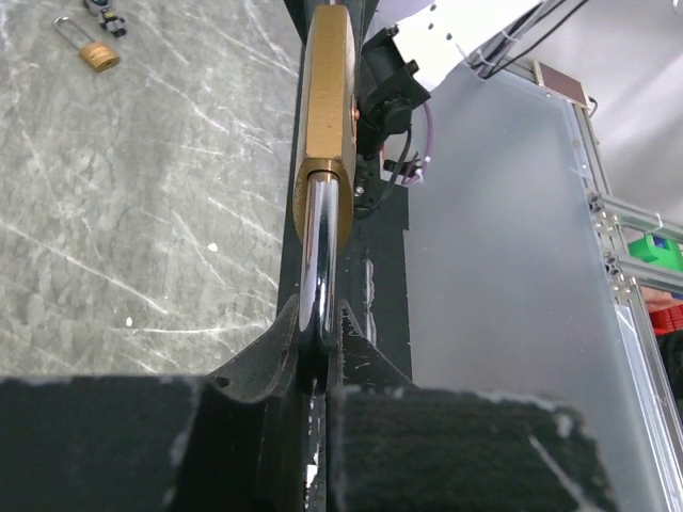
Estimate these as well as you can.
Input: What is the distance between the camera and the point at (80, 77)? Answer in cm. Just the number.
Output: 44.0
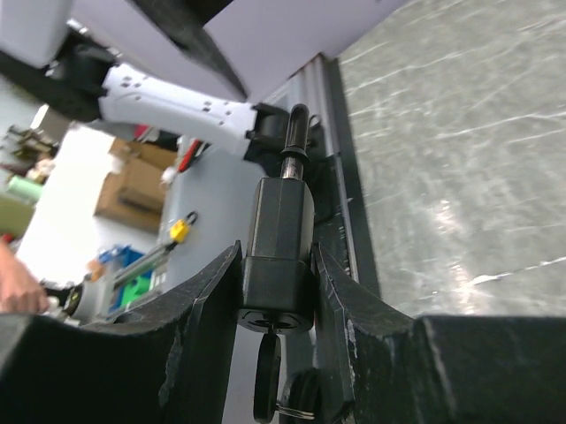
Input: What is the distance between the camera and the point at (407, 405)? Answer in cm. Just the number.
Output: 3.9
